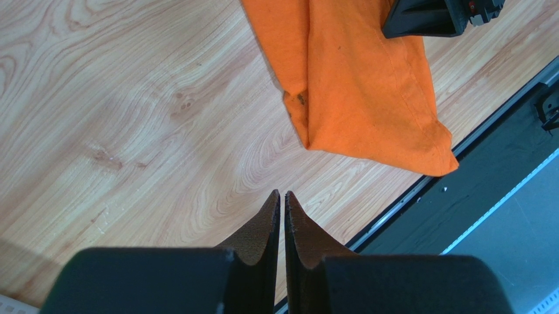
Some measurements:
### What's the camera depth reading for the point at column 284, row 145? Use metres. Leave out the unit.
0.310

### Which would the camera see as farther away: the point at column 532, row 213 or the point at column 401, row 219?
point at column 532, row 213

### For this image, is the point at column 378, row 207 less than 0.5 meters away from the camera?
yes

### Give me the depth of the point at column 18, row 17. Use metres. Leave out the unit.
0.214

### Depth of the point at column 338, row 124 minus depth of the point at column 314, row 25? Use metres. Leave out the unit.
0.043

